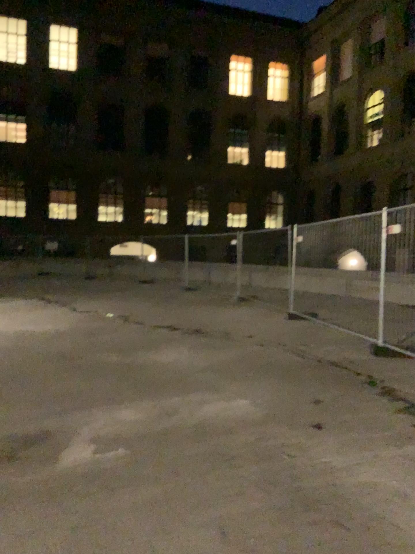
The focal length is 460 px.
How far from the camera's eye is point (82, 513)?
2258 millimetres

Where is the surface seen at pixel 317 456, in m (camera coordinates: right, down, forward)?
(0.70, 1.17, 2.93)

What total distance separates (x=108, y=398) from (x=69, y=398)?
1.11 feet

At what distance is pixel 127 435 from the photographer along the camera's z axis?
128 inches

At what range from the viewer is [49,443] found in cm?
310

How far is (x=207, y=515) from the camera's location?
224cm

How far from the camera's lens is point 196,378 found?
474 centimetres

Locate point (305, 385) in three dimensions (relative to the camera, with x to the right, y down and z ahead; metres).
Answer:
(0.97, 1.13, 4.57)

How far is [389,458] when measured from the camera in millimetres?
2926

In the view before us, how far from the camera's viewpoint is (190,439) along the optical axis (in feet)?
10.4

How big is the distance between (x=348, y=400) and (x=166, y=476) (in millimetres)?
2109

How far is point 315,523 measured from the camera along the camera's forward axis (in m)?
2.17

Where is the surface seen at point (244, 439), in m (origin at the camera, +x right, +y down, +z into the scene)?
(0.26, 1.16, 3.19)

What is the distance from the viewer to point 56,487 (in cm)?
251
